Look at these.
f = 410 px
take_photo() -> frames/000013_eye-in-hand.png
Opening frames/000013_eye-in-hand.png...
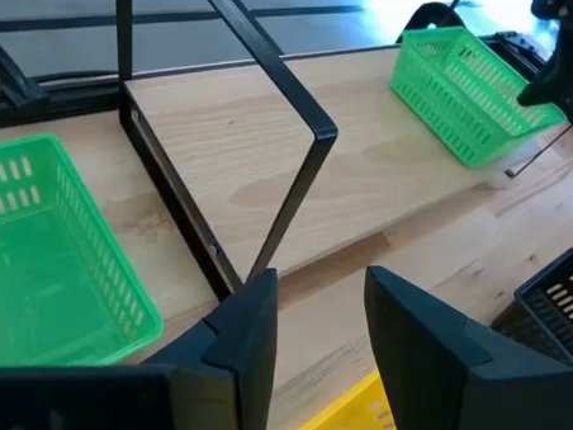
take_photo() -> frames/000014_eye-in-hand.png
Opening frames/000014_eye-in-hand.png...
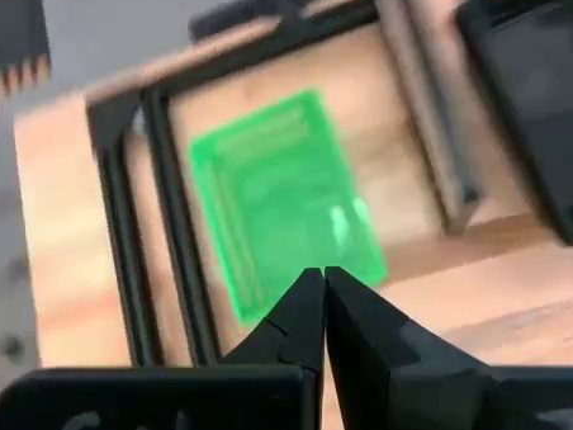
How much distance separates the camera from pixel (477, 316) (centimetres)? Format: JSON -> {"result_cm": 31.8}
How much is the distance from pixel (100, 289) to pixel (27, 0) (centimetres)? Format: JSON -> {"result_cm": 178.2}
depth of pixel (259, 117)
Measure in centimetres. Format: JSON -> {"result_cm": 33.2}
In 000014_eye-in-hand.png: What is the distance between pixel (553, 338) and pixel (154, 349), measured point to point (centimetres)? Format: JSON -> {"result_cm": 32.2}
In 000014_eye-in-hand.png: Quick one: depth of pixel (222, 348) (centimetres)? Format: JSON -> {"result_cm": 36.0}
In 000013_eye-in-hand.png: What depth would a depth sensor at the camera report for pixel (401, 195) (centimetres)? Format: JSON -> {"result_cm": 35.1}
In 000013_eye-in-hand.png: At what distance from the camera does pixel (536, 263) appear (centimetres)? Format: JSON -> {"result_cm": 42.7}
